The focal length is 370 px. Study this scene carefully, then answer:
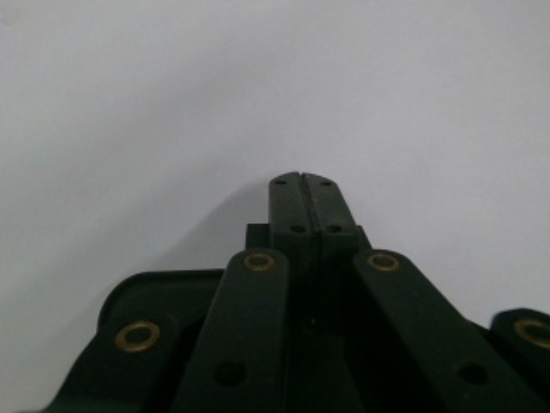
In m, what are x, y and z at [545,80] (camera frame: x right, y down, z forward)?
(0.107, -0.050, 0.145)

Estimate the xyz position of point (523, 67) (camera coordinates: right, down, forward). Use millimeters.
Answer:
(98, -54, 145)

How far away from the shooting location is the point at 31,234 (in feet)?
0.33

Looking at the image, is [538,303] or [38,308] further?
[538,303]

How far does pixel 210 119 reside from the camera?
0.12m

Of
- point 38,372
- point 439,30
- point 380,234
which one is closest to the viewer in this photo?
point 38,372

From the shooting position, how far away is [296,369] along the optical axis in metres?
0.08

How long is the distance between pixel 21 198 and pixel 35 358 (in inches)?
1.69

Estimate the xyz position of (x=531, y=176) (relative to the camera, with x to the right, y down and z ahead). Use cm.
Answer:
(9.2, -1.1, 13.2)

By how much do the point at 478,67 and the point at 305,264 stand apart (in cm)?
11.7

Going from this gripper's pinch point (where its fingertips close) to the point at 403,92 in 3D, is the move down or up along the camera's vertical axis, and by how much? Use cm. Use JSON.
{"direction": "up", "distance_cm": 4.7}

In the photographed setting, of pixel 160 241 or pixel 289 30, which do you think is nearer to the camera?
pixel 160 241

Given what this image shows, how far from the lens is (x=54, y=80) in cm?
11.4

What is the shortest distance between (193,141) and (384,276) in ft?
0.24

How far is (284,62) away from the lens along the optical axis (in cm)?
12.8

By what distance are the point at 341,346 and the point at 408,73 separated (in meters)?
0.10

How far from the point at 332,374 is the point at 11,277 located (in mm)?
86

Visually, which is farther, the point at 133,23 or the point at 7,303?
the point at 133,23

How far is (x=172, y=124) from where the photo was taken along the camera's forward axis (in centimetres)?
11.6

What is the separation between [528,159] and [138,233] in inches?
5.34

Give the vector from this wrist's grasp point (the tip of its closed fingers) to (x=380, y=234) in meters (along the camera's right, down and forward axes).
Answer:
(0.022, 0.002, 0.003)

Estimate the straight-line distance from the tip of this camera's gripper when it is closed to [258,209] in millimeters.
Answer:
17

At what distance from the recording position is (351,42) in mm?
135

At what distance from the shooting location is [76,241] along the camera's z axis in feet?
0.34

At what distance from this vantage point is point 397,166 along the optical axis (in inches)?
4.90

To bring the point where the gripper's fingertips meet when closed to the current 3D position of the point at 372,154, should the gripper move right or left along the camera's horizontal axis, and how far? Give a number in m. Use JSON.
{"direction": "right", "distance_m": 0.022}

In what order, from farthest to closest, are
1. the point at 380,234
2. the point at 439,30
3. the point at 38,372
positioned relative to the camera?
the point at 439,30 → the point at 380,234 → the point at 38,372
